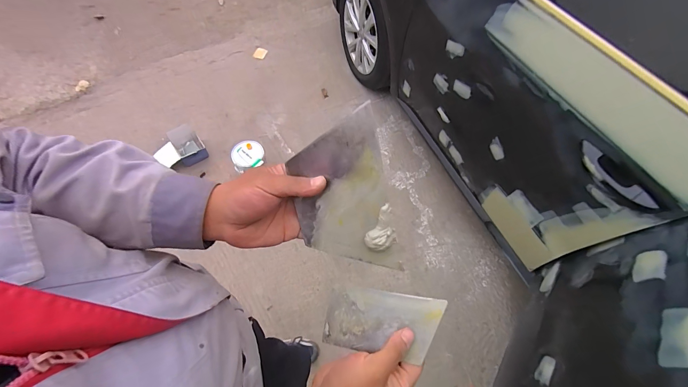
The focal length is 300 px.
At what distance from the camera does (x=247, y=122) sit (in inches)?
70.01

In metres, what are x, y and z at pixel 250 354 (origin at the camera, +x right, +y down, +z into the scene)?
(-0.126, 0.216, 0.407)

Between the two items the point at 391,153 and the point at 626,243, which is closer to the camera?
the point at 626,243

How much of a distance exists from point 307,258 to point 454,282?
69.8cm

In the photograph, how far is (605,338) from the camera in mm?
659

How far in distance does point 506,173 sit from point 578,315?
1.676 feet

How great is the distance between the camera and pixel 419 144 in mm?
1770

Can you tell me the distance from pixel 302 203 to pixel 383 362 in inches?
7.32

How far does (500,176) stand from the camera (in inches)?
44.31

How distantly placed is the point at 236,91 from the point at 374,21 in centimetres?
91.8

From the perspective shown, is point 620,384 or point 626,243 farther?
point 626,243

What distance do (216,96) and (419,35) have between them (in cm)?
122.9

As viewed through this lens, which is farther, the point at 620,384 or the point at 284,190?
the point at 620,384

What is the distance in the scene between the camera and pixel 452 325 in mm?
1323

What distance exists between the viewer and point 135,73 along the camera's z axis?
75.70 inches

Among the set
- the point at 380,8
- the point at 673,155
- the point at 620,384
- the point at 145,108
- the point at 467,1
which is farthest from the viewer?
the point at 145,108

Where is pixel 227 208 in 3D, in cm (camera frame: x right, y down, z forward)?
(-11.8, 1.5, 30.8)

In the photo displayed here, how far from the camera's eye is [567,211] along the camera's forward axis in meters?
0.894

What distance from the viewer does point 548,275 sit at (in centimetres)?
99.9

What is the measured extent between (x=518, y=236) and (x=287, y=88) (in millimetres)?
1513

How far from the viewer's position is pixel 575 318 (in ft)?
2.522

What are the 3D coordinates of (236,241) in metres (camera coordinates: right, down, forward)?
(-0.117, 0.052, 0.330)

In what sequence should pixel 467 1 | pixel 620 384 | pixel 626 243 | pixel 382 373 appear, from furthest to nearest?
1. pixel 467 1
2. pixel 626 243
3. pixel 620 384
4. pixel 382 373
